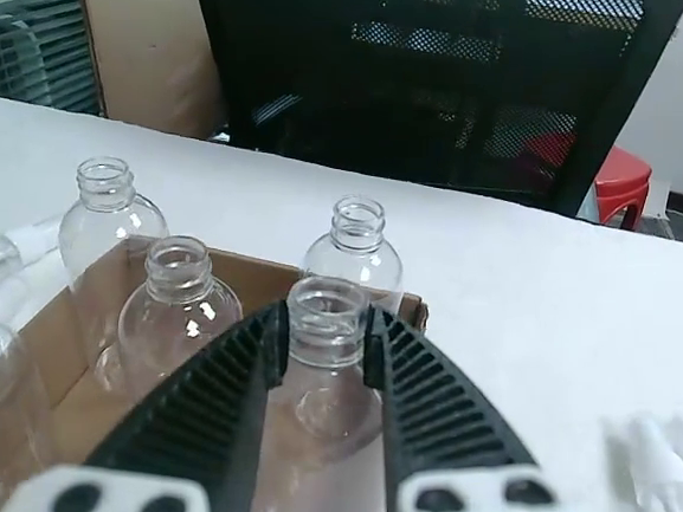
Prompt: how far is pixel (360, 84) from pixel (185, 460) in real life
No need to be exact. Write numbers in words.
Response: fifty-two centimetres

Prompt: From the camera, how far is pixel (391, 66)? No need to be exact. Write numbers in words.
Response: fifty-four centimetres

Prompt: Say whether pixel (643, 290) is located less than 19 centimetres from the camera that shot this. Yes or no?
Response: no

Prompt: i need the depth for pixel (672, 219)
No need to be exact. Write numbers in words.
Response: one hundred seventy-six centimetres

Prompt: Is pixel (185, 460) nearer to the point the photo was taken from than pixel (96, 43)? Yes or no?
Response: yes

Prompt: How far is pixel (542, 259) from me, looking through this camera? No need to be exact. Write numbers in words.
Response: forty centimetres

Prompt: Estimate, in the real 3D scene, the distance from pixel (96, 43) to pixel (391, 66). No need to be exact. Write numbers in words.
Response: sixty-four centimetres

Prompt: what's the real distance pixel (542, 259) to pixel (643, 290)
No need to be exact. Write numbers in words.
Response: seven centimetres

